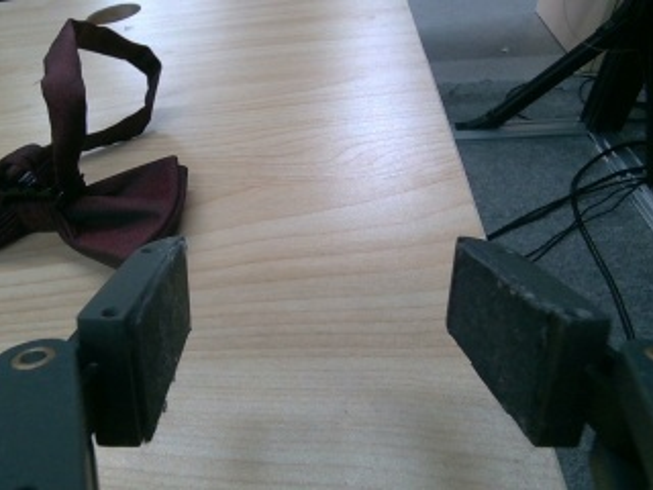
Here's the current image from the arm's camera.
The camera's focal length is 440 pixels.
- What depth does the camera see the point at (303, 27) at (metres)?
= 0.308
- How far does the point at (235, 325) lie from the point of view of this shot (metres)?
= 0.143
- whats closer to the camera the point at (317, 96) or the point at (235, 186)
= point at (235, 186)
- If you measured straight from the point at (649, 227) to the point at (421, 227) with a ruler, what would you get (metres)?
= 1.065
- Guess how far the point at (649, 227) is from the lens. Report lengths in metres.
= 1.011
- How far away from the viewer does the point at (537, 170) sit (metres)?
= 1.168
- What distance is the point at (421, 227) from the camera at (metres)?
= 0.168
